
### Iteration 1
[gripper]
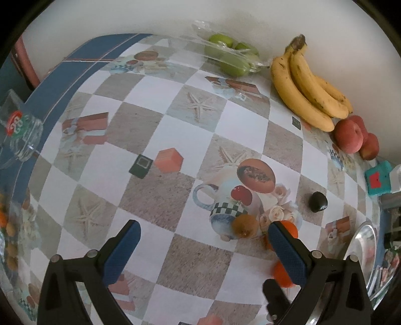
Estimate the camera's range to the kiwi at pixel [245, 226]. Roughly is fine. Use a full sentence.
The kiwi at pixel [245, 226] is at a depth of 5 inches.

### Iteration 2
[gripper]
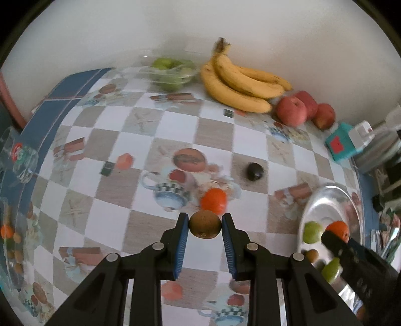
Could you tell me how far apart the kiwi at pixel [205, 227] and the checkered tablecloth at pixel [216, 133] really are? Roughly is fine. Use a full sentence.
A string stretched from the kiwi at pixel [205, 227] to the checkered tablecloth at pixel [216, 133] would measure 8 inches.
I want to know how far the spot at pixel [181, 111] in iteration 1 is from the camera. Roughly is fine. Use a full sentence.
From where the picture was taken, the spot at pixel [181, 111] in iteration 1 is about 7 inches away.
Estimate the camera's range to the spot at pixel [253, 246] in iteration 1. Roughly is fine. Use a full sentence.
By my estimate, the spot at pixel [253, 246] in iteration 1 is 6 inches from the camera.
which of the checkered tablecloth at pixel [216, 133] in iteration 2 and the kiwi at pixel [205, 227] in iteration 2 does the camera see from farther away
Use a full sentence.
Between the kiwi at pixel [205, 227] in iteration 2 and the checkered tablecloth at pixel [216, 133] in iteration 2, the one that lies farther from the camera is the checkered tablecloth.
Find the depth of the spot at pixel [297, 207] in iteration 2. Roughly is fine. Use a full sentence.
From where the picture was taken, the spot at pixel [297, 207] in iteration 2 is about 9 inches away.
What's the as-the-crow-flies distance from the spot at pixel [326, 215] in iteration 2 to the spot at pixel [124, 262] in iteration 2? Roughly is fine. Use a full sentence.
The real-world distance between the spot at pixel [326, 215] in iteration 2 and the spot at pixel [124, 262] in iteration 2 is approximately 13 inches.
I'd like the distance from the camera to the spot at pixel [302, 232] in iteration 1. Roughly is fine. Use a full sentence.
The spot at pixel [302, 232] in iteration 1 has a depth from the camera of 7 inches.
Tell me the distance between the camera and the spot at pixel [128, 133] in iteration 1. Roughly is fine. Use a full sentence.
By my estimate, the spot at pixel [128, 133] in iteration 1 is 7 inches from the camera.
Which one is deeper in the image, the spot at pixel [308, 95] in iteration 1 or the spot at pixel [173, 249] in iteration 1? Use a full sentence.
Of the spot at pixel [173, 249] in iteration 1 and the spot at pixel [308, 95] in iteration 1, the camera is farther from the spot at pixel [308, 95] in iteration 1.
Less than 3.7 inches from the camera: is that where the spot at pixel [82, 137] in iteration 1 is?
Nope
